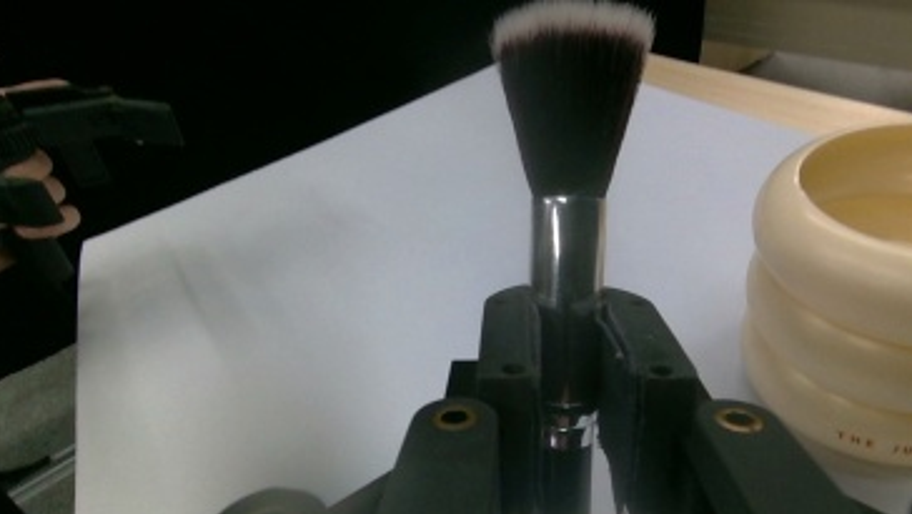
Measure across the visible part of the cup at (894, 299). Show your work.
Physical span: about 12.5 cm
Edge pixels: (894, 126), (894, 462)
Apparent span = 462 - 126 = 336 px
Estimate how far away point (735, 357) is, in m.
0.262
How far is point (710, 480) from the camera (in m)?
0.064
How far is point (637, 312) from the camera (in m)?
0.089
